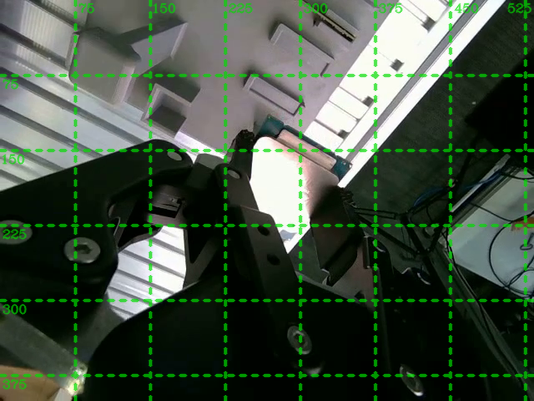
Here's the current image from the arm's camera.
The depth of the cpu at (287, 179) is fifteen centimetres.
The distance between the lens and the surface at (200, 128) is thirty-three centimetres.
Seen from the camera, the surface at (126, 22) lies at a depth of twenty-eight centimetres.
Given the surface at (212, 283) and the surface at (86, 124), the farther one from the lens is the surface at (86, 124).
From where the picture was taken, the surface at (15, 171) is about thirty-seven centimetres away.
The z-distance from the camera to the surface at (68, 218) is seven centimetres.
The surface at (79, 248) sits six centimetres from the camera.
